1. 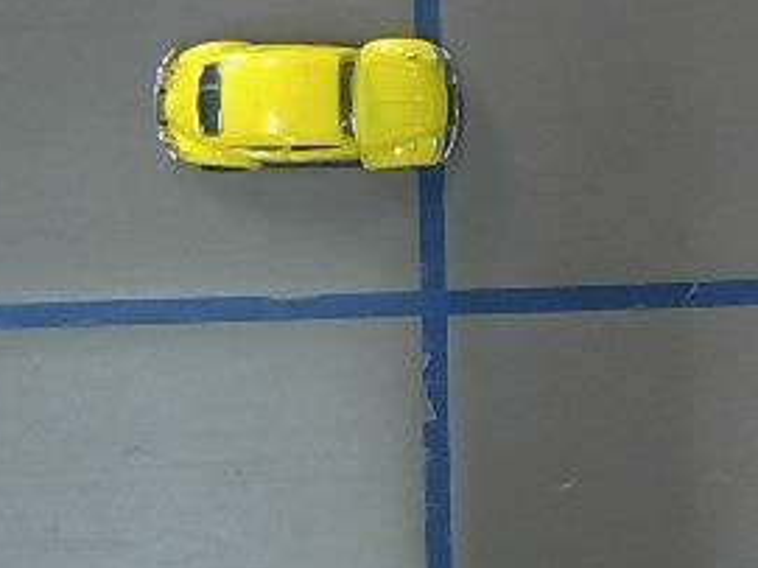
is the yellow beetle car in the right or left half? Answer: left
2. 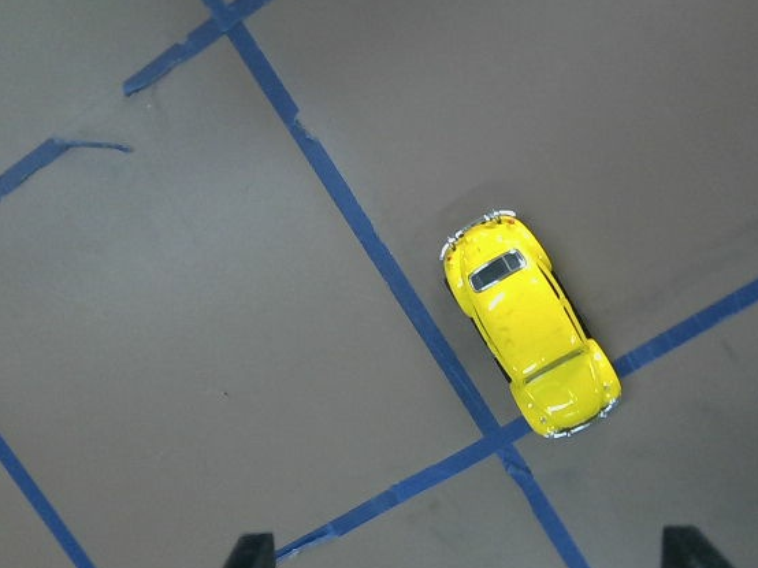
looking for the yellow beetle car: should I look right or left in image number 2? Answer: right
